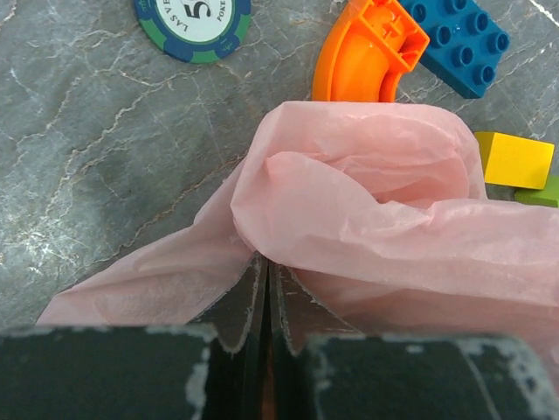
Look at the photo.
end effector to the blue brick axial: 3.2 in.
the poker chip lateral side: Left.
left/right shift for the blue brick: Right 3.3 in.
